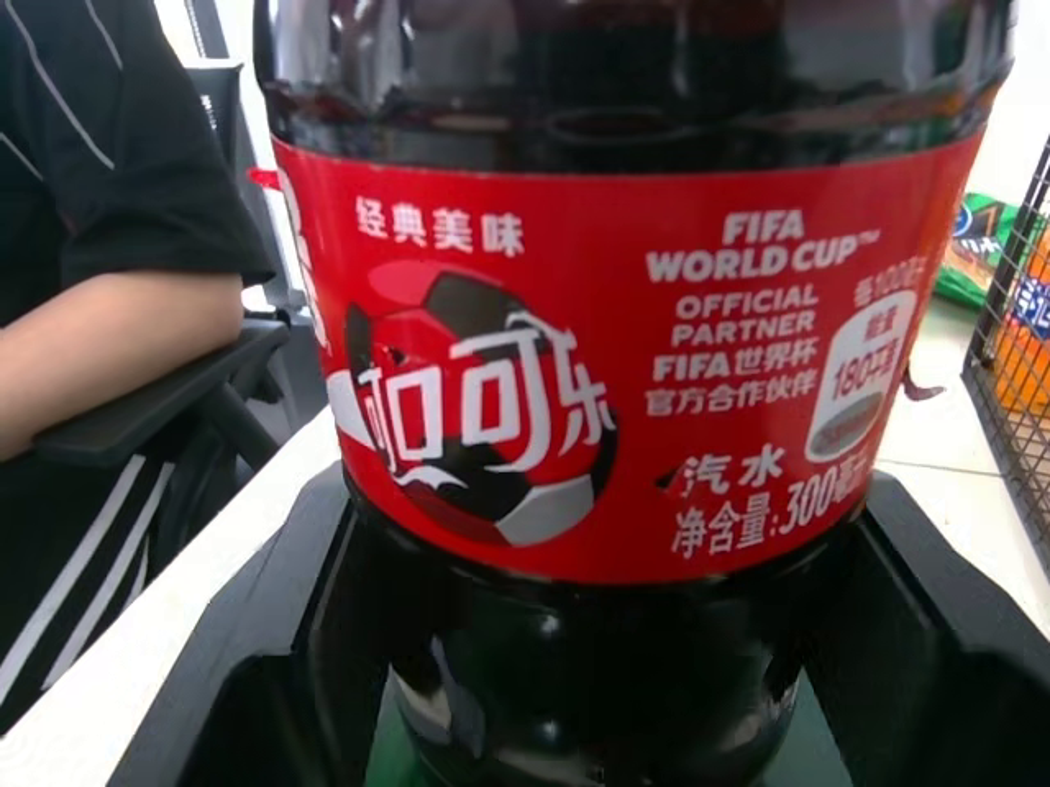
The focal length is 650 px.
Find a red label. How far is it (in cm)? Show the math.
Position in the image: (665, 418)
Endpoints: (627, 176), (631, 581)
Apparent span = √((631 − 627)² + (581 − 176)²) = 405 px
Real span ≈ 3.3 cm
Depth = focal length × real span / apparent span = 650 × 3.3 / 405 = 5.3 cm
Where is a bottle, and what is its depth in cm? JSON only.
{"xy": [620, 241], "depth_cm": 5.0}
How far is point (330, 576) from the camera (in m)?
0.06
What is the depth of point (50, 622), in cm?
49.3
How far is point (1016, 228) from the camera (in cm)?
28.8
